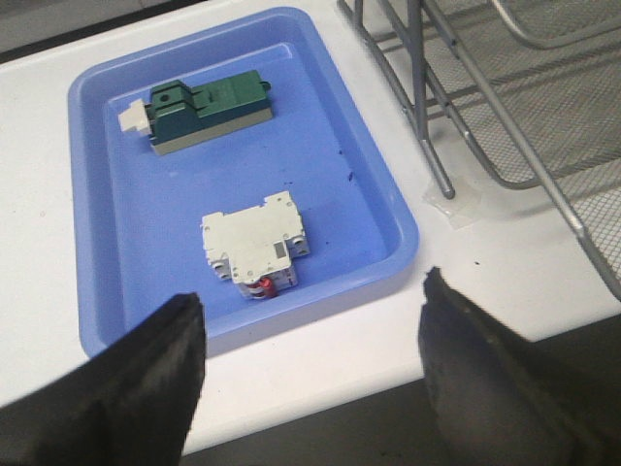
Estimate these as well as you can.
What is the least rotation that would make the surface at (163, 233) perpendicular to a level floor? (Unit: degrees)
around 89 degrees
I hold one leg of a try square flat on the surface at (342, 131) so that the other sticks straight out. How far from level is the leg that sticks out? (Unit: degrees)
around 22 degrees
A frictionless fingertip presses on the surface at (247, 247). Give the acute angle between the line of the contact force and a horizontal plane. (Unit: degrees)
around 88 degrees
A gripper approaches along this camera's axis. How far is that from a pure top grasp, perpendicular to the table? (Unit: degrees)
around 30 degrees
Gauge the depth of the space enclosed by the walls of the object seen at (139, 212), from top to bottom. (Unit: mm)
around 30 mm
